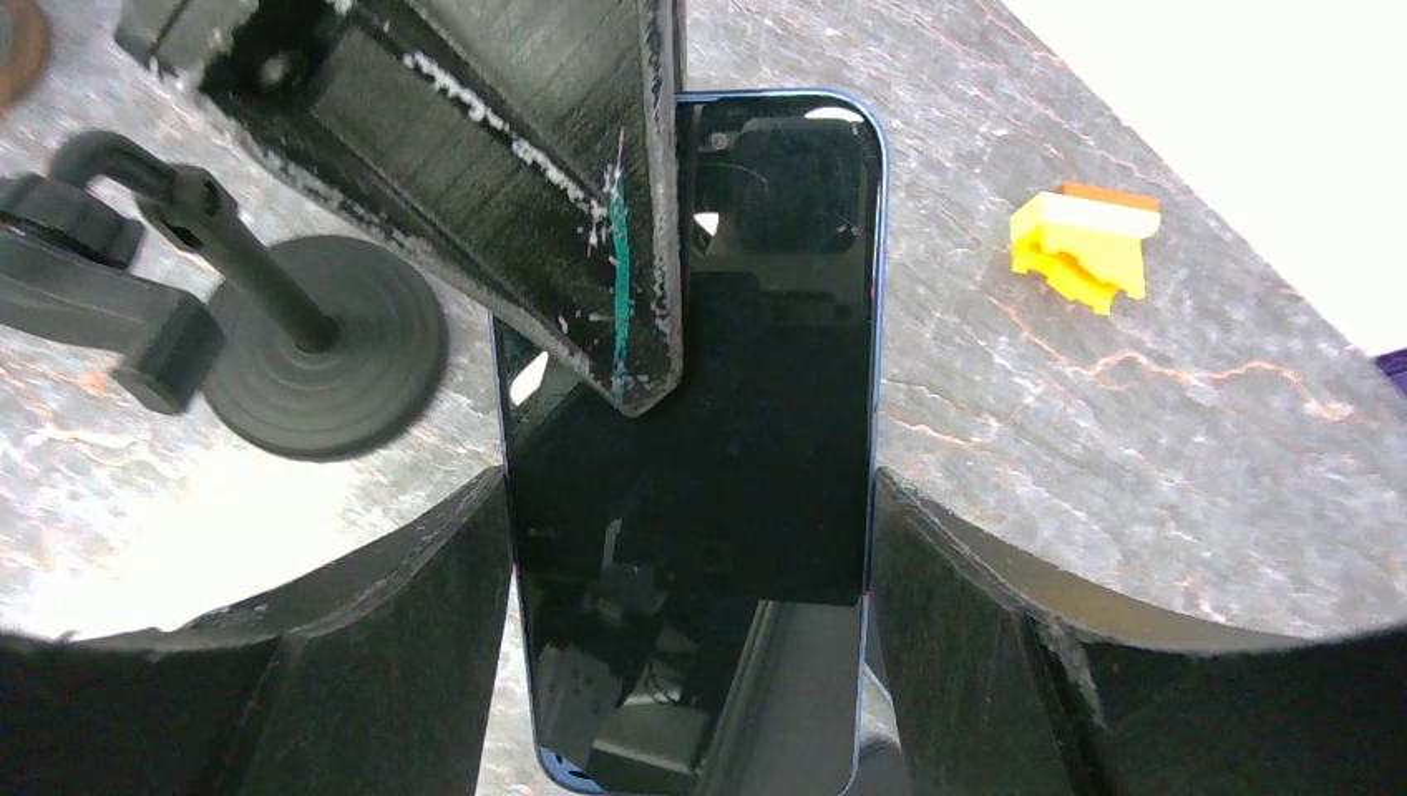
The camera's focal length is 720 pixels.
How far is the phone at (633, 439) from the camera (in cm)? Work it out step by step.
Real size: about 6.9 cm
Edge pixels: (503, 435), (873, 447)
Size in the image = sqrt((873 - 503)^2 + (447 - 435)^2) = 370 px
Depth = focal length * real size / size in the image = 720 * 6.9 / 370 = 13.4 cm
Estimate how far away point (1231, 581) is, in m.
0.417
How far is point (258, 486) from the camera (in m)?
0.331
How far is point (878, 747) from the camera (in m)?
0.351
